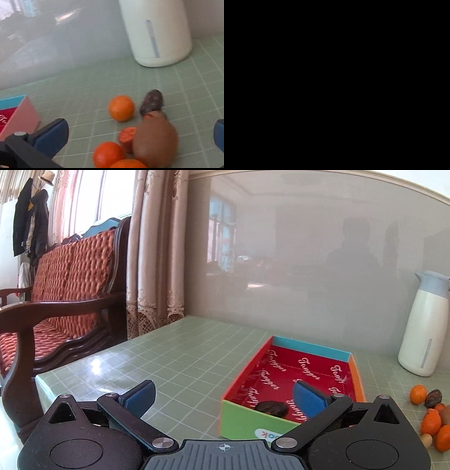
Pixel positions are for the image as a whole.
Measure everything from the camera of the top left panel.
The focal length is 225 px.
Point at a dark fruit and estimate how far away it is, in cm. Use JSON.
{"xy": [151, 100], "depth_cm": 30.6}
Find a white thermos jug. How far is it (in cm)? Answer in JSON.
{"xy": [153, 8], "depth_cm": 40.6}
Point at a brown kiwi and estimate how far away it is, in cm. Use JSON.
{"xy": [156, 142], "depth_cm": 22.2}
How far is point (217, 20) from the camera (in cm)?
53.7
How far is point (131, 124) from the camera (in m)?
0.318
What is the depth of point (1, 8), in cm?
53.0
